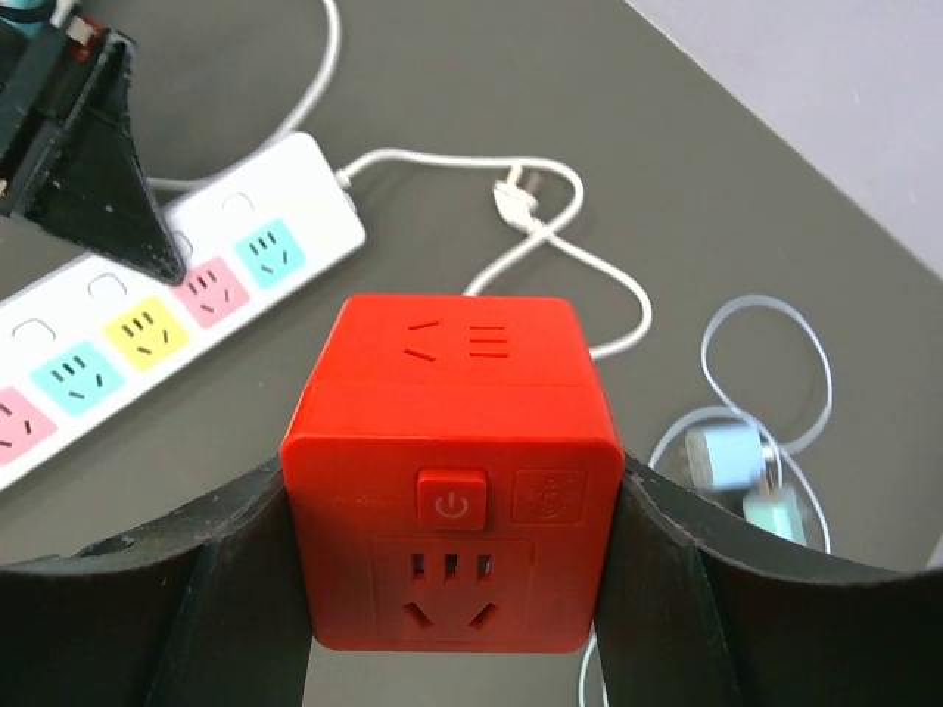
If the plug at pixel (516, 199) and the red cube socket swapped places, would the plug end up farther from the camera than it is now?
No

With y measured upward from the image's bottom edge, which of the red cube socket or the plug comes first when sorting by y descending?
The plug

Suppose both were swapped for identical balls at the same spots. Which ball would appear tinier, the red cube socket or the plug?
The plug

